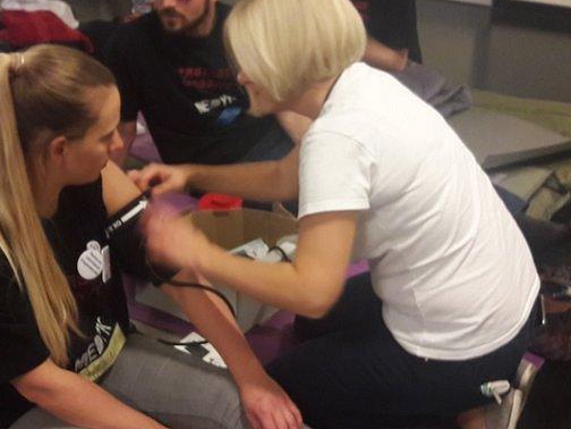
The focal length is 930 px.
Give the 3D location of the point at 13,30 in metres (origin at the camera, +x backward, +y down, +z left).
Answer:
(-3.25, -0.65, 0.96)

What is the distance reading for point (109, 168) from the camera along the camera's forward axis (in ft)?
4.65

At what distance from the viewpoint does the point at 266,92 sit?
4.03 feet

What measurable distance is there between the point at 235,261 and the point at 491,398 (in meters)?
0.51

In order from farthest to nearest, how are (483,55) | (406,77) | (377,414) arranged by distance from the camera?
(483,55)
(406,77)
(377,414)

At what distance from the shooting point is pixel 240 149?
2.10m

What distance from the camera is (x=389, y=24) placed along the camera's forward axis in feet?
7.66

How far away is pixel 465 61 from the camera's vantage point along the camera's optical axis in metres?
3.54

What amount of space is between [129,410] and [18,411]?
0.16 m

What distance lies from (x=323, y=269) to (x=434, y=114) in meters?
0.29

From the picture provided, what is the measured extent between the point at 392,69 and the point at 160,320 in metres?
0.91

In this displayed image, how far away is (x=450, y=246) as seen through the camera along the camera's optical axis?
1295 mm

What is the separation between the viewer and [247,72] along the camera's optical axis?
1.21 m

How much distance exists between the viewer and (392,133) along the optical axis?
1204 millimetres

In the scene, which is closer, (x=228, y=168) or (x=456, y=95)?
(x=228, y=168)

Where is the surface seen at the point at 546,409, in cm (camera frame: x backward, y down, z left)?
(-179, 37, -50)

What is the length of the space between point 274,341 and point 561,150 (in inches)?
42.8

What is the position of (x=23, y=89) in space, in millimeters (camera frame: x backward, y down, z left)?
(-1135, -154, 322)

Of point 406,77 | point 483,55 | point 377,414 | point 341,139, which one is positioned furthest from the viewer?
point 483,55

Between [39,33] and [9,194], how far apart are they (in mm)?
2172

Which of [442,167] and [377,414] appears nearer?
[442,167]

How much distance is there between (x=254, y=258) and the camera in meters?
1.74
